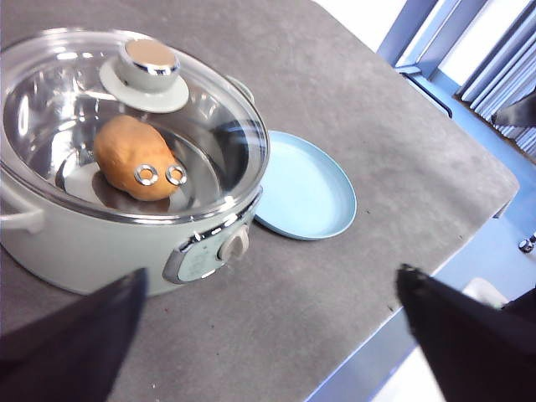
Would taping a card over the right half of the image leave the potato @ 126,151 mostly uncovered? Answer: yes
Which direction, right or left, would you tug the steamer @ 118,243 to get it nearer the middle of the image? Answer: right
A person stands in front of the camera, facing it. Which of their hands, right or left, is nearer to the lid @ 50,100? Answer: right
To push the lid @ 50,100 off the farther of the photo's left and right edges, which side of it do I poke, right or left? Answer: left
